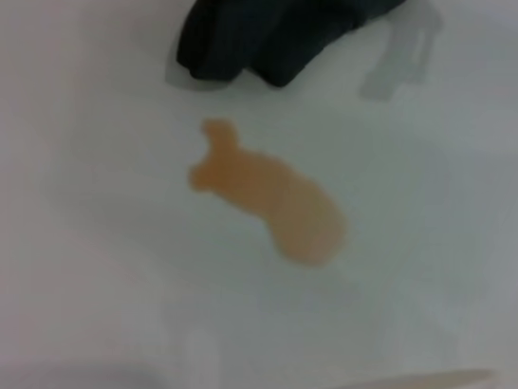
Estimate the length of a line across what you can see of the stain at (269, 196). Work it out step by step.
Real size ≈ 7.5 cm
Edges: (208, 152), (340, 248)
Apparent size = √((340 − 208)² + (248 − 152)²) = 163 px
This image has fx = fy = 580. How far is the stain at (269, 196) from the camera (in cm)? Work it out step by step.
Depth = focal length × real size ÷ apparent size = 580 × 7.5 ÷ 163 = 26.7 cm
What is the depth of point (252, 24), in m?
0.263
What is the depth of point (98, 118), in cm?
26.2
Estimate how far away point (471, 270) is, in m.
0.280
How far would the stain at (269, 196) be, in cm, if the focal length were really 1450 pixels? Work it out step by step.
Depth = focal length × real size ÷ apparent size = 1450 × 7.5 ÷ 163 = 66.7 cm
